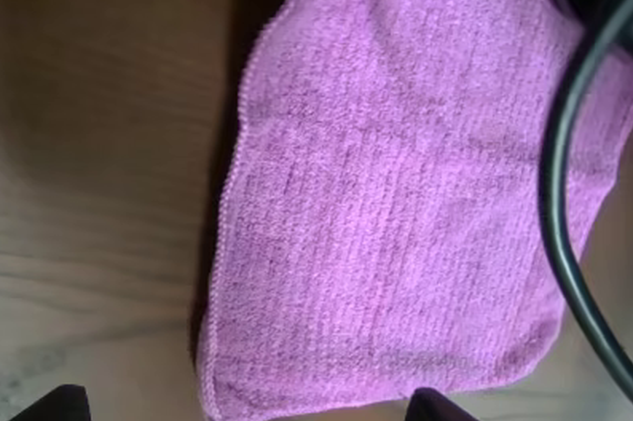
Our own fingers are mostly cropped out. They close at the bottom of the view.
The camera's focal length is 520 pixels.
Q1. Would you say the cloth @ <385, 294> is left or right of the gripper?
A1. right

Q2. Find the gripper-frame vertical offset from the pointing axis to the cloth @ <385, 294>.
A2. 82 millimeters down

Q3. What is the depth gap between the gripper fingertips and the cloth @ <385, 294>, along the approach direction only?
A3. 165 millimeters

